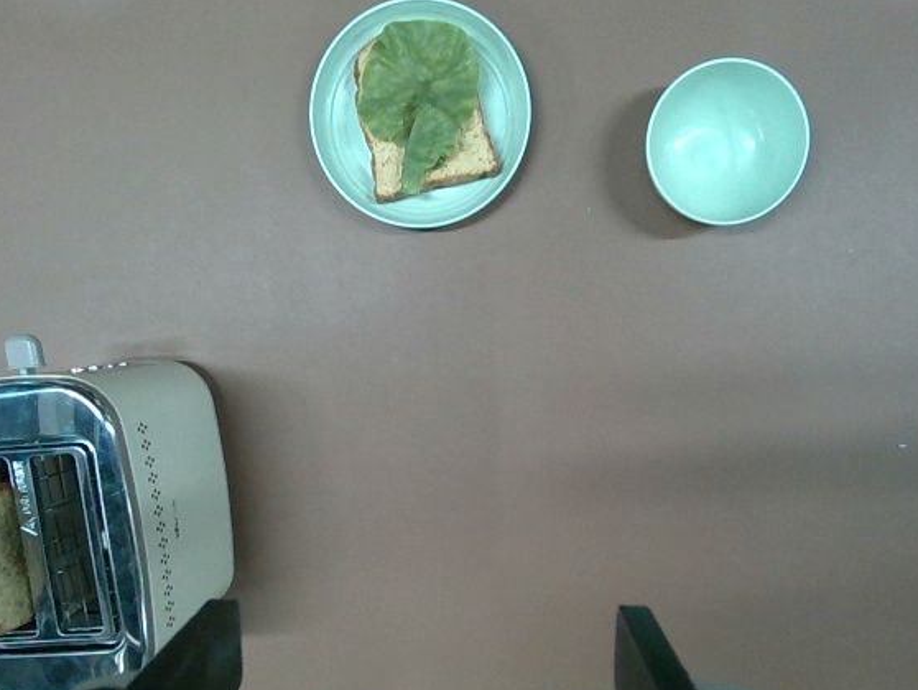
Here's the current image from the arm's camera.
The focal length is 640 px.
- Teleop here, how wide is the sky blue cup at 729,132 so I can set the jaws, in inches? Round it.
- 5in
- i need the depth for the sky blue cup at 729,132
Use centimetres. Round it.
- 57cm
